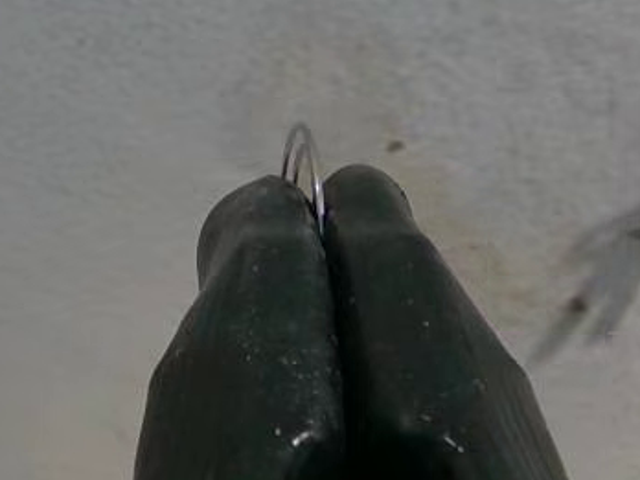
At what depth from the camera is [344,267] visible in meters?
0.075

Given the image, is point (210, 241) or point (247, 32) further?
point (247, 32)

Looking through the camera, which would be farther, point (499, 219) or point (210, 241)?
point (499, 219)

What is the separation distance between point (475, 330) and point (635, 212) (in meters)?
0.151

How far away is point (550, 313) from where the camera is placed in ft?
0.729

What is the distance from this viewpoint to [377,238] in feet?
0.254

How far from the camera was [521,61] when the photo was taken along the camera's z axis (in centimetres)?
19.3

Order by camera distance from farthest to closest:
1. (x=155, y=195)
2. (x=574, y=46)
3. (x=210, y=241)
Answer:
(x=155, y=195), (x=574, y=46), (x=210, y=241)

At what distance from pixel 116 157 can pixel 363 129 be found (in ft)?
0.264

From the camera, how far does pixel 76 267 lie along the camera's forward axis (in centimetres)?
25.6

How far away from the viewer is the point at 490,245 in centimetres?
21.7

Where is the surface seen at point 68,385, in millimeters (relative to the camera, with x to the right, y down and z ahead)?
(-95, 55, 280)

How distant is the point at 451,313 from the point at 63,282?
21.8cm

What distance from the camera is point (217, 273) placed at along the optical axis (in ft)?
0.241

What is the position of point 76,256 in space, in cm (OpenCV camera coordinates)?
(-8.5, 0.6, 25.4)

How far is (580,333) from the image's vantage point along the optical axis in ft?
0.730

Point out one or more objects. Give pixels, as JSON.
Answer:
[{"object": "thin key ring", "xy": [300, 153]}]

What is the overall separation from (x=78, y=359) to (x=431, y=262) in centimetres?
22.6
